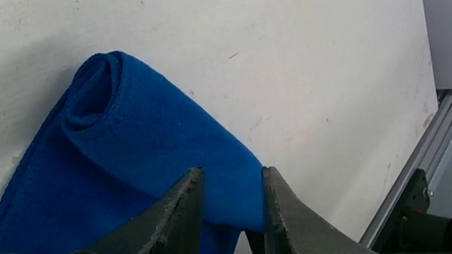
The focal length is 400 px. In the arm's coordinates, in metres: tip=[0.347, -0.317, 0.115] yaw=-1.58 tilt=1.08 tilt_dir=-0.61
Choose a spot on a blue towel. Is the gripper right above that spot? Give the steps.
Blue towel: at (122, 135)
Spot straight below the gripper: (130, 151)
Gap right in the image ≈ -0.003 m
Gap up in the image ≈ 0.008 m
Image right, in the arm's axes = (cos(yaw), sin(yaw)) = (cos(-1.58), sin(-1.58)) = (-0.009, -1.000)
Image up, in the arm's axes = (-sin(yaw), cos(yaw)) = (1.000, -0.009)
Move = gap right × image right + gap up × image up = -0.003 × (-0.009, -1.000) + 0.008 × (1.000, -0.009) = (0.008, 0.003) m
Goal = tip + move = (0.347, -0.317) + (0.008, 0.003) = (0.355, -0.314) m
Length of the move = √(0.008² + 0.003²) = 0.009 m
Lined up (within 0.02 m)? 0.009 < 0.02, so yes
